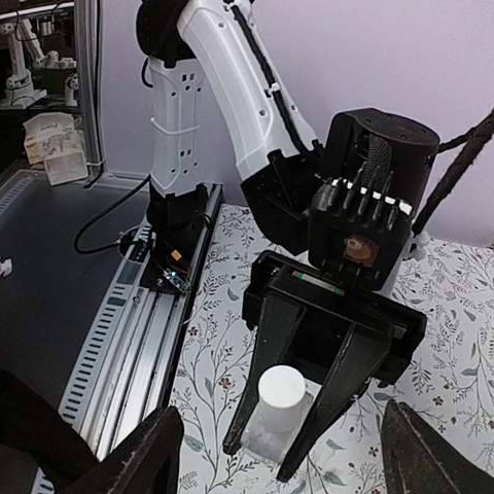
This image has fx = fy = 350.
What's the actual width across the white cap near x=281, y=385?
1.4cm
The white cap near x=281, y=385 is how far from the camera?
10.7cm
